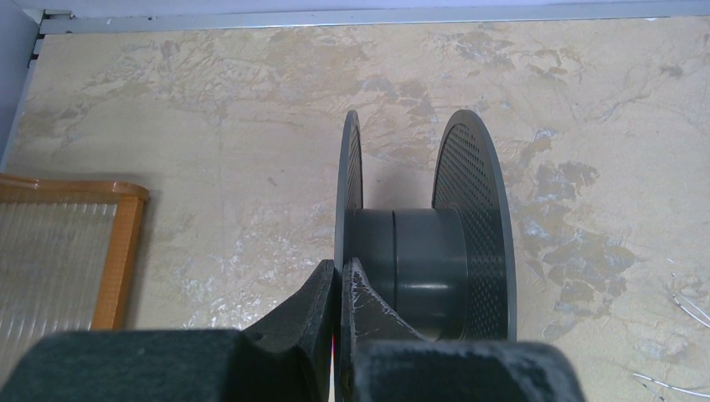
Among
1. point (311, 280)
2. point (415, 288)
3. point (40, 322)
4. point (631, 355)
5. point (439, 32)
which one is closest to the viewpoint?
point (311, 280)

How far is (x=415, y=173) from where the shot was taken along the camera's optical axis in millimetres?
353

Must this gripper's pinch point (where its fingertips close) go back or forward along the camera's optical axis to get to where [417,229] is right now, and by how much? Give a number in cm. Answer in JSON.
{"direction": "forward", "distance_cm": 4.4}

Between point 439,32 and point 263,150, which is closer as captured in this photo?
point 263,150

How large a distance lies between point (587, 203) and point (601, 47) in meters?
0.183

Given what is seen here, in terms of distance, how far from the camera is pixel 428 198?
346 millimetres

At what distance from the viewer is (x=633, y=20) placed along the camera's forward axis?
39.6cm

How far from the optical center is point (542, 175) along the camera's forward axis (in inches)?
13.72

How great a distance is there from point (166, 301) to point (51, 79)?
11.58 inches

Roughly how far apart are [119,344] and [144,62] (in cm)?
46.5

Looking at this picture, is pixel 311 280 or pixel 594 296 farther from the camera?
pixel 594 296

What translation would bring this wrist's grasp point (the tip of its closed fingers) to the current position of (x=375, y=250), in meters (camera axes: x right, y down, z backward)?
(0.015, -0.001, -0.035)

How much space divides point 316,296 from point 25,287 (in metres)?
0.386

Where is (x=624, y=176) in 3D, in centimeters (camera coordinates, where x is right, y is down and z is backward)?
(25.6, -2.7, -34.5)

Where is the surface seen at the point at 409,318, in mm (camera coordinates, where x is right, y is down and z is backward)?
(25, 57, -178)

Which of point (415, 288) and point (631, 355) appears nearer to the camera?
point (415, 288)

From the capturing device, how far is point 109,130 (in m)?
0.379

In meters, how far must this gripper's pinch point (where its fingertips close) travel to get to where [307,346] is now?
0.086

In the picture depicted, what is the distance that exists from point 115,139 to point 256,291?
0.225 m

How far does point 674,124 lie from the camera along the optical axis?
359 millimetres

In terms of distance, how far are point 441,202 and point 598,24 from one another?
13.36 inches

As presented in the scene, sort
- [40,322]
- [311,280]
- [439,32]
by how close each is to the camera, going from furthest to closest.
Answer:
[439,32]
[40,322]
[311,280]

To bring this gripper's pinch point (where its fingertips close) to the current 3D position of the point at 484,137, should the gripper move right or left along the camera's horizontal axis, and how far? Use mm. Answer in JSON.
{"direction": "right", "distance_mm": 65}

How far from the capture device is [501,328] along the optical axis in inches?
5.40

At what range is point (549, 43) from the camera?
39.1 centimetres

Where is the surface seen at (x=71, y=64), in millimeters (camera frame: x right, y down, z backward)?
(-329, -160, -406)

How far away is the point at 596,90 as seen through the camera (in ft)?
1.223
